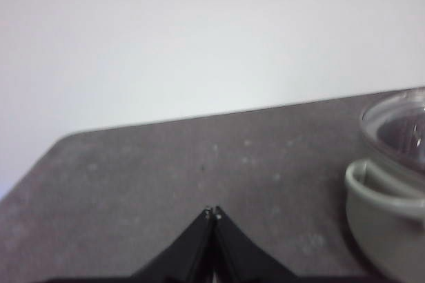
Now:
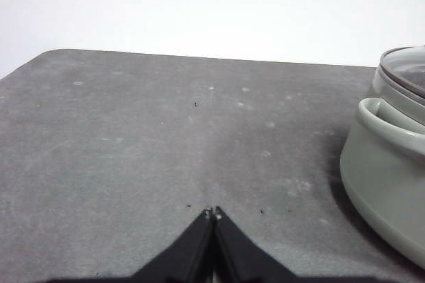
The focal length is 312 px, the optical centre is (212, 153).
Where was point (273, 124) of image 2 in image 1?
[279, 176]
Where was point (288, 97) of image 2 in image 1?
[289, 144]
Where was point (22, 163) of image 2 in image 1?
[52, 262]
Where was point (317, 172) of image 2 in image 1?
[328, 223]
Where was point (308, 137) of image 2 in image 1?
[314, 185]
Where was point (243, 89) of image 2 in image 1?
[246, 142]
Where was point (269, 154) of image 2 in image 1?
[279, 211]
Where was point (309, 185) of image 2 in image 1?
[322, 238]
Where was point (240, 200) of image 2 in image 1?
hidden
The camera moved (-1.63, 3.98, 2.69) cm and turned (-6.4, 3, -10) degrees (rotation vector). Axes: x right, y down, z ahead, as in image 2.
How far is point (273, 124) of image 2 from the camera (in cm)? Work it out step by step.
Match in image 1: (279, 176)
Lens distortion: small
Corrected for the turn = (279, 176) rotated by (6.4, -3, 10) degrees = (260, 151)
Parallax in y = 151 − 124 = 27 px
Pixels from centre = 151 − 153 = -2 px
Depth = (focal length × move down − pixels from centre × move ahead) / parallax = (312 × 3.98 − (-2) × 2.69) / 27 = (1241.76 − (-5.38)) / 27 = 1247.14 / 27 = 46.2 cm
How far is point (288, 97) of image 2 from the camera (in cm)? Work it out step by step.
Match in image 1: (289, 144)
Lens distortion: small
Corrected for the turn = (289, 144) rotated by (6.4, -3, 10) degrees = (276, 121)
Parallax in y = 121 − 97 = 24 px
Pixels from centre = 121 − 153 = -32 px
Depth = (focal length × move down − pixels from centre × move ahead) / parallax = (312 × 3.98 − (-32) × 2.69) / 24 = (1241.76 − (-86.08)) / 24 = 1327.84 / 24 = 55.3 cm
